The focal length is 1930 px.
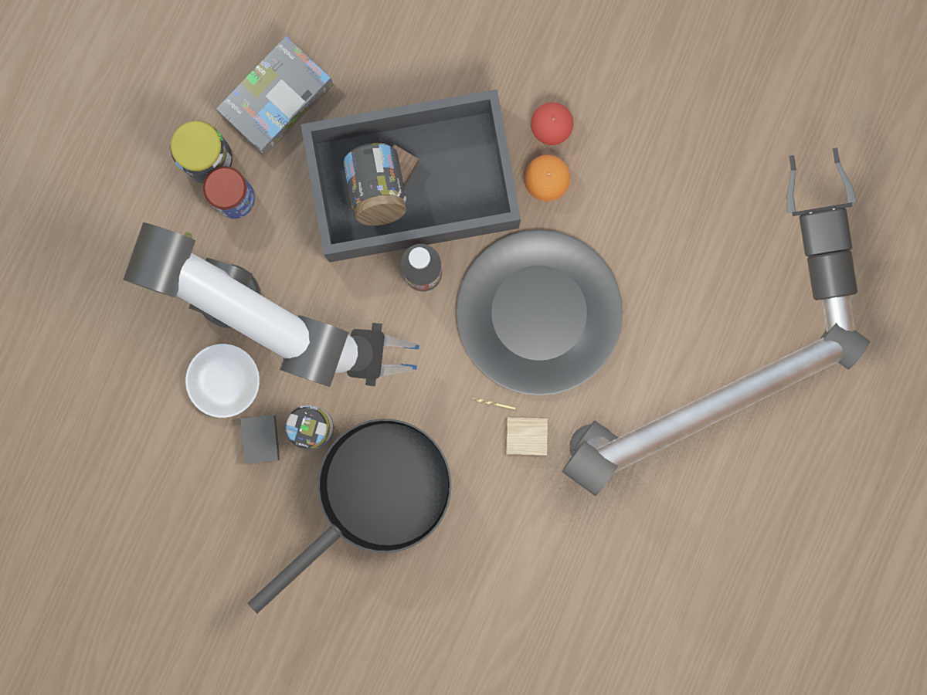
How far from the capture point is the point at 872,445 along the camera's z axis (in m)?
2.988

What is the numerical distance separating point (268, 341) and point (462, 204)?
0.521 m

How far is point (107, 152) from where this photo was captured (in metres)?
3.014

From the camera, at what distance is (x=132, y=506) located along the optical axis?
298.5 centimetres

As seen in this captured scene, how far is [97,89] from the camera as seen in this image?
118.88 inches

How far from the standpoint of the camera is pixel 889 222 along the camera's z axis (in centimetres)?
300.6

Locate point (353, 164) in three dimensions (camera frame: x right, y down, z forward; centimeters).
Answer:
(-16.5, -27.4, 288.9)

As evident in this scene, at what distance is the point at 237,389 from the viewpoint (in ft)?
9.811

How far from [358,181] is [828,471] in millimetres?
854

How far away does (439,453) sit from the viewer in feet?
9.792

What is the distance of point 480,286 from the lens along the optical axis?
2991 millimetres

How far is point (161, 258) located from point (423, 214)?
604 mm

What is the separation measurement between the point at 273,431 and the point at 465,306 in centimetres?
35.2

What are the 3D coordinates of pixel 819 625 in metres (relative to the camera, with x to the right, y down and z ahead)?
(0.549, 0.430, 2.973)
